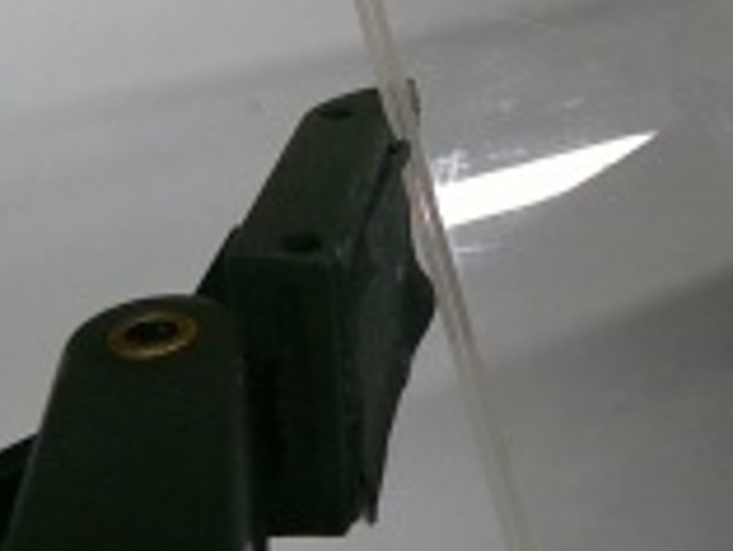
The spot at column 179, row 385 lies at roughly 0.07 m from the camera.
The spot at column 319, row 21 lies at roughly 0.24 m from the camera.
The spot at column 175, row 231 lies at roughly 0.22 m from the camera.
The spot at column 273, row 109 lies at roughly 0.23 m from the camera.
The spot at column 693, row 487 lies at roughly 0.22 m from the camera.
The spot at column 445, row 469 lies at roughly 0.21 m from the camera.
